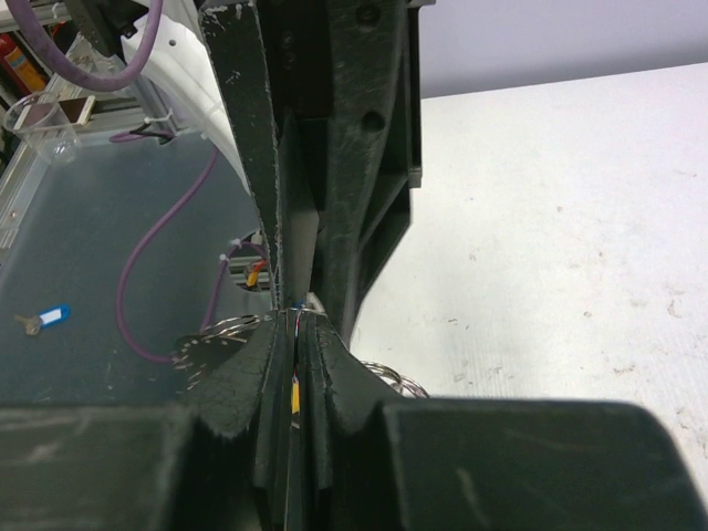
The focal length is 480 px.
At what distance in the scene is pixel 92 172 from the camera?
72.7cm

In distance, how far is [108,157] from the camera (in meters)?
0.739

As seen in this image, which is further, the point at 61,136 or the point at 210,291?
the point at 61,136

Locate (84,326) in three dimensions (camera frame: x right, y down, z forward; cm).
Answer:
(-33.4, 7.6, 56.4)

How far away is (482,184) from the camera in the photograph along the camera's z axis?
24.18 inches

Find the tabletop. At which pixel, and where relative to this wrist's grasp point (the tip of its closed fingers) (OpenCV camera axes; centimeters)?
(614, 221), offset (30.5, -6.7, 41.3)

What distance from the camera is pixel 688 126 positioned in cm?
62.4

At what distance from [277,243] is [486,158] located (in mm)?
536

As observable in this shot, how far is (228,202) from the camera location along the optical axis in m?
0.648

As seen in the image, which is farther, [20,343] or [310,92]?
[20,343]

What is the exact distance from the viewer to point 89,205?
684 millimetres

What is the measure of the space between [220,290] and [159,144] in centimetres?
31.9

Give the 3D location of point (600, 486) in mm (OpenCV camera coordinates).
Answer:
(16, 14, 32)

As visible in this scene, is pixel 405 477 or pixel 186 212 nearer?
pixel 405 477

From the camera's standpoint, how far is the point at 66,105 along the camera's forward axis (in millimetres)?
823

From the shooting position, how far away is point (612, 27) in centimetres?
65.6

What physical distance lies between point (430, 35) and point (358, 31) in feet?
1.871

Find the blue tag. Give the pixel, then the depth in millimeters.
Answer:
(50, 318), 574 millimeters

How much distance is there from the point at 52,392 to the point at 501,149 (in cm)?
62.5
